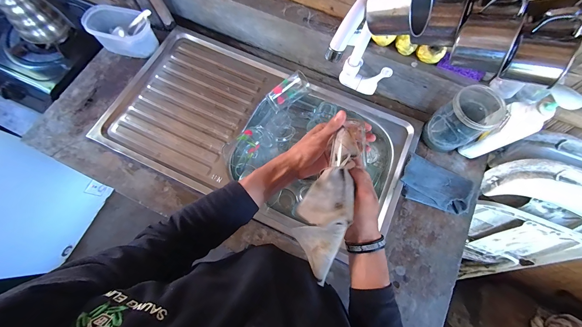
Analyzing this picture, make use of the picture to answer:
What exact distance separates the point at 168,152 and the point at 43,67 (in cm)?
50.2

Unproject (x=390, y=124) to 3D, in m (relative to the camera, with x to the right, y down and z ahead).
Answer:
(0.257, -0.102, 0.661)

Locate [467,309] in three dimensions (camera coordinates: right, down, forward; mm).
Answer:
(779, 646, 1135)

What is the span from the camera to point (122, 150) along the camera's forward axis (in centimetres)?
63.8

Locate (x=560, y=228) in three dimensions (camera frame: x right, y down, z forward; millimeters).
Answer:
(700, 169, 666)

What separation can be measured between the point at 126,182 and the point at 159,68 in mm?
335

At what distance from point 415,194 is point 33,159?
137.8 cm

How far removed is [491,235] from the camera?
78.4cm

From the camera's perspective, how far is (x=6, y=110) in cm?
80.4

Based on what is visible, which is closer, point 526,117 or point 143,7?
point 526,117

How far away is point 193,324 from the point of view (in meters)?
0.20

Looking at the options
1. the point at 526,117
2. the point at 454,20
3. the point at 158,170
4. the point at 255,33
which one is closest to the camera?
the point at 454,20

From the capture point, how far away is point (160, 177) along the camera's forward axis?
0.61 meters

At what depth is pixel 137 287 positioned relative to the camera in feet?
0.77

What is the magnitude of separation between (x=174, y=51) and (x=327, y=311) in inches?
30.48

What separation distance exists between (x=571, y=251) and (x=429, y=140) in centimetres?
56.1

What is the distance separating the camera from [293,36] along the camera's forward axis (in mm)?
660

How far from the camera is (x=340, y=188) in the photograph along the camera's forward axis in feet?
1.20

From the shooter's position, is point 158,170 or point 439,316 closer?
point 439,316

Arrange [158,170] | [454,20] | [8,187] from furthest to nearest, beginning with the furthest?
[8,187], [158,170], [454,20]

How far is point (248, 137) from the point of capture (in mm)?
646

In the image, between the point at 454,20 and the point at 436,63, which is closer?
the point at 454,20

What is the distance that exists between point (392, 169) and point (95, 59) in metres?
0.88
